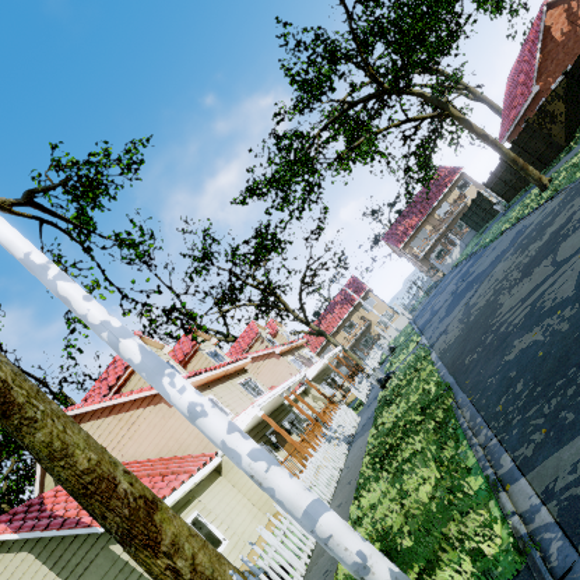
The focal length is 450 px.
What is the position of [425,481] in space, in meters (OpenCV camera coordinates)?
(1.77, 2.47, 5.66)

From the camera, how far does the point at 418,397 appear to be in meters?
9.74

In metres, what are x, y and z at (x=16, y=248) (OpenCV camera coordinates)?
(-2.76, -0.44, 4.90)

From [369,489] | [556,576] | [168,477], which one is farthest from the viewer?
[168,477]

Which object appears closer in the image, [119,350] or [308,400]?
[119,350]

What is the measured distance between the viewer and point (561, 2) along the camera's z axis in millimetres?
28918

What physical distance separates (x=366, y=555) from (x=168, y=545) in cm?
616

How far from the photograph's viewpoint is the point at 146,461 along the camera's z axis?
1748 centimetres

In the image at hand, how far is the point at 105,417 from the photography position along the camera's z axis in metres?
18.3

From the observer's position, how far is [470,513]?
4.11 meters

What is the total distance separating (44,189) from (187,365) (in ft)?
33.4

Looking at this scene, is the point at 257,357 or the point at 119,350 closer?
the point at 119,350

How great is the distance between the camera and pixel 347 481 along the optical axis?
10702mm

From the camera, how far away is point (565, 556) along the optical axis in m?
2.63

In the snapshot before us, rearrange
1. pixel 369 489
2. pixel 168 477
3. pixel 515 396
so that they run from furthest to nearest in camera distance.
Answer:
pixel 168 477 → pixel 369 489 → pixel 515 396

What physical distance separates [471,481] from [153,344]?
17663 millimetres

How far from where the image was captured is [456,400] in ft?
24.9

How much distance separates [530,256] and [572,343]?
6.72 meters

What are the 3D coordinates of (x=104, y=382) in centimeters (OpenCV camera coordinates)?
(-746, 375, 1934)

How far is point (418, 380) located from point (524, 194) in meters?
19.3

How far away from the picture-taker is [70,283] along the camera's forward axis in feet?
15.8

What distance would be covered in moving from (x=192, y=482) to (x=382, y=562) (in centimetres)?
1216

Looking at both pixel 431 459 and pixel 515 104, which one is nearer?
pixel 431 459
